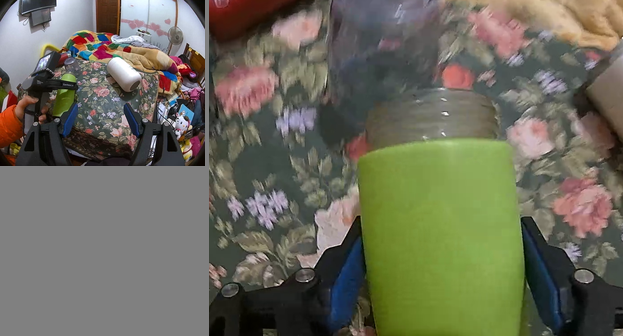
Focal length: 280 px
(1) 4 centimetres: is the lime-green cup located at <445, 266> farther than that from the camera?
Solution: yes
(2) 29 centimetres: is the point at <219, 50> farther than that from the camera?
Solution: no
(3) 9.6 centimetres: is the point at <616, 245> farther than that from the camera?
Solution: yes
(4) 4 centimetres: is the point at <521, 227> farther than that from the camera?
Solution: yes
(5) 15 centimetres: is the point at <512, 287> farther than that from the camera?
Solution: no
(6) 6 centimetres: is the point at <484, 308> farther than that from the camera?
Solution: yes
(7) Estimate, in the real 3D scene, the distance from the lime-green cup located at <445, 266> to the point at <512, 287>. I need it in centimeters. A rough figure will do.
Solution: 3
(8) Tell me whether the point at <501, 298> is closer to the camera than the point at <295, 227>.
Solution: yes
